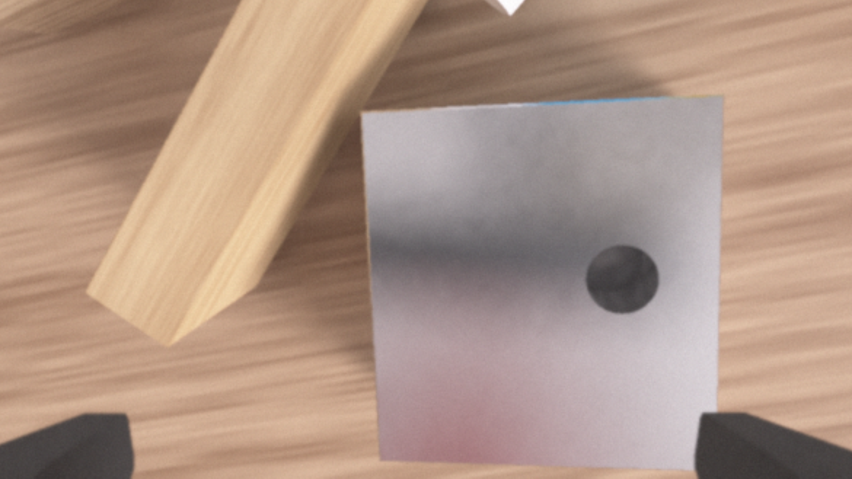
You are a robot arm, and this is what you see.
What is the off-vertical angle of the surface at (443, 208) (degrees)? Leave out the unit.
90
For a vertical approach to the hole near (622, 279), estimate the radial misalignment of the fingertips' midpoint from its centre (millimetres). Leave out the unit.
43
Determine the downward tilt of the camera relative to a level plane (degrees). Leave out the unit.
78
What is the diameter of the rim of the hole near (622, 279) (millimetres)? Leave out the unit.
17
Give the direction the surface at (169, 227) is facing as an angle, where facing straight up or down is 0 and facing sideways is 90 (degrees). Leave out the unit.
0
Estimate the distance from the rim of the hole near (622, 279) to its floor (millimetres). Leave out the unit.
21
